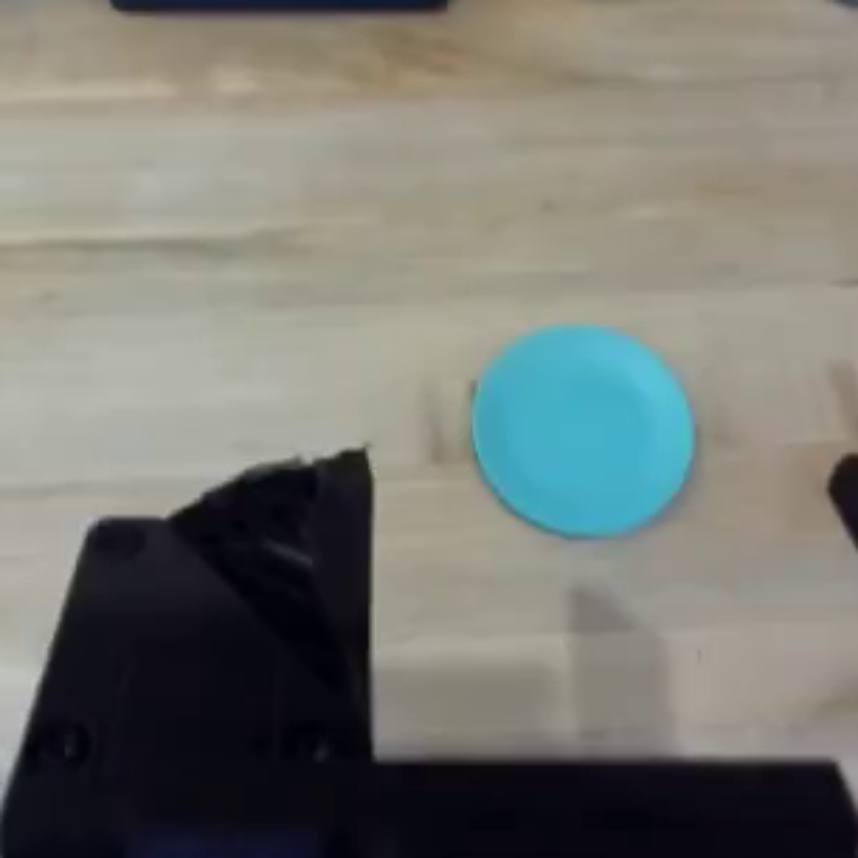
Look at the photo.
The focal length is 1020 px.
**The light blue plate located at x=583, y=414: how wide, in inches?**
4.5in.

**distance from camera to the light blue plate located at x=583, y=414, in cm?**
53.6cm.

